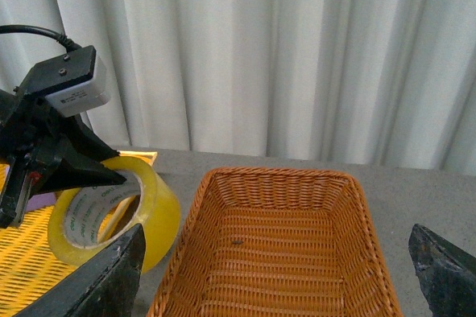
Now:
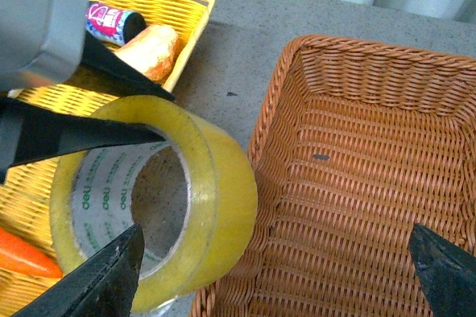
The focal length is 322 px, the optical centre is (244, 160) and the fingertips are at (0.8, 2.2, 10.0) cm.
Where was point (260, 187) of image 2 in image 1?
[192, 258]
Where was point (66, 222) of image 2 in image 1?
[61, 233]
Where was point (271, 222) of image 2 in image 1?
[202, 290]
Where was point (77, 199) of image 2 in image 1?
[68, 222]
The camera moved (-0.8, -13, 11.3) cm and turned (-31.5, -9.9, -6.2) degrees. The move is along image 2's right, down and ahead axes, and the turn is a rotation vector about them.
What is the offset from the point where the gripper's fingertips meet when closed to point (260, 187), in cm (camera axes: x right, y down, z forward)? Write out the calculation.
Same point in image 1: (192, 258)
Lens distortion: small
Without the rotation = (192, 258) rotated by (31.5, 9.9, 6.2) degrees = (249, 73)
Shift in y = 73 − 187 = -114 px
Pixels from centre = 73 − 160 = -87 px
Depth = (focal length × move down − pixels from centre × move ahead) ÷ shift = (322 × (-13) − (-87) × 11.3) ÷ (-114) = (-4186 − (-983.1)) ÷ (-114) = -3202.9 ÷ (-114) = 28.1 cm
Right of the camera = (x − centre x) × depth ÷ focal length = (260 − 244) × 28.1 ÷ 322 = 1.4 cm
Down from the camera = (y − centre y) × depth ÷ focal length = (187 − 160) × 28.1 ÷ 322 = 2.4 cm
From the fingertips = (right, down, depth) − fingertips = (1.4, 2.4, 28.1) − (0.8, 2.2, 10.0) = (0.6, 0.2, 18.1) cm
Between the fingers? no
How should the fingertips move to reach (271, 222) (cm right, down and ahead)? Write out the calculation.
Same point in image 1: (202, 290)
Lens distortion: small
Without the rotation = (202, 290) rotated by (31.5, 9.9, 6.2) degrees = (257, 104)
Shift in y = 104 − 222 = -118 px
Pixels from centre = 104 − 160 = -56 px
Depth = (focal length × move down − pixels from centre × move ahead) ÷ shift = (322 × (-13) − (-56) × 11.3) ÷ (-118) = (-4186 − (-632.8)) ÷ (-118) = -3553.2 ÷ (-118) = 30.1 cm
Right of the camera = (x − centre x) × depth ÷ focal length = (271 − 244) × 30.1 ÷ 322 = 2.5 cm
Down from the camera = (y − centre y) × depth ÷ focal length = (222 − 160) × 30.1 ÷ 322 = 5.8 cm
From the fingertips = (right, down, depth) − fingertips = (2.5, 5.8, 30.1) − (0.8, 2.2, 10.0) = (1.7, 3.6, 20.1) cm
Between the fingers? no
